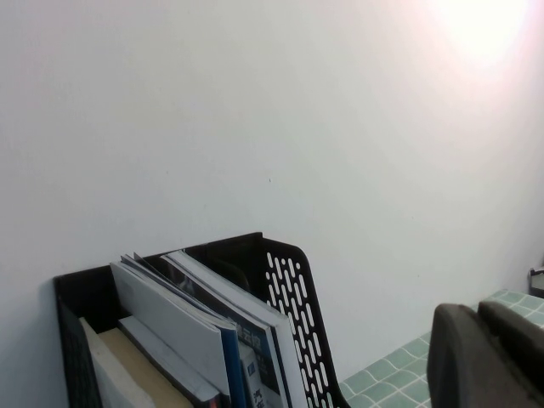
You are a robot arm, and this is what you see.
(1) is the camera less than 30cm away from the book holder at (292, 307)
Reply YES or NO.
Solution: NO
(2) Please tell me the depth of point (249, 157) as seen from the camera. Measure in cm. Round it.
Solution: approximately 57cm
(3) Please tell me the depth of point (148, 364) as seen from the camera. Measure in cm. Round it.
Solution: approximately 38cm
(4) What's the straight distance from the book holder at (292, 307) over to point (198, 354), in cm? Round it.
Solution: approximately 21cm
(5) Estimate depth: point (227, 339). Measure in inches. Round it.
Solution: approximately 13in
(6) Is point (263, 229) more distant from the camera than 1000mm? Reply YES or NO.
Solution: NO
